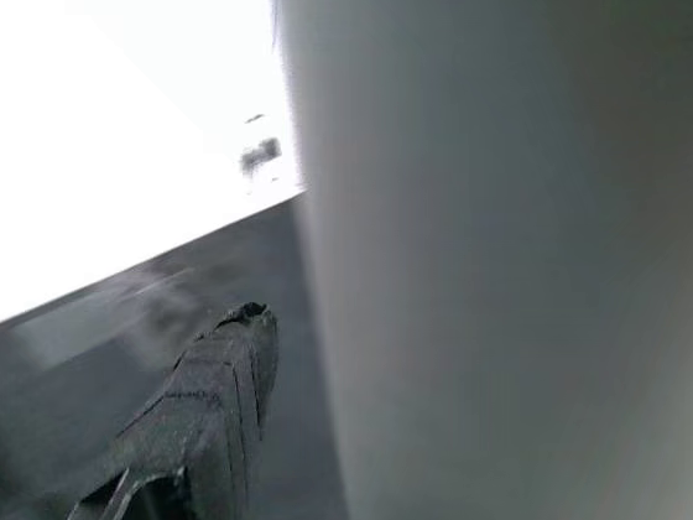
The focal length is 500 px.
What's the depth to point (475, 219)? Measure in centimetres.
4.1 cm
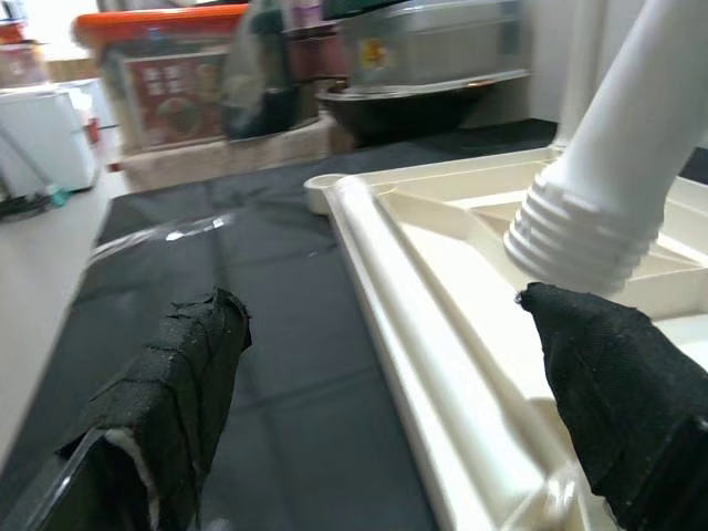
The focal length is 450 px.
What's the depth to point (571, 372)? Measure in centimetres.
8.5 cm
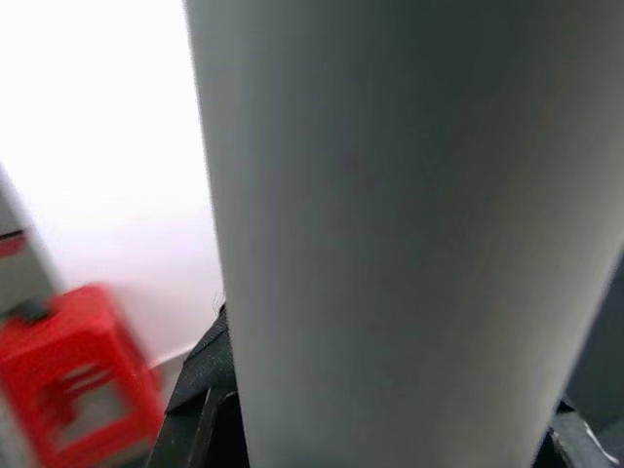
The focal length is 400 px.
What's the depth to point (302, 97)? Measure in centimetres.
4.2 cm
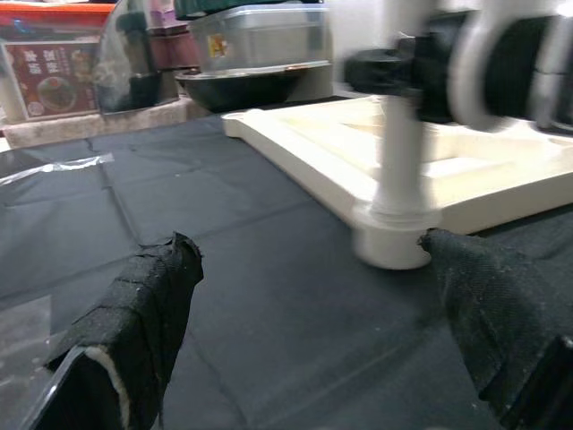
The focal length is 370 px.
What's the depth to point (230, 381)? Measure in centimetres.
19.5 cm
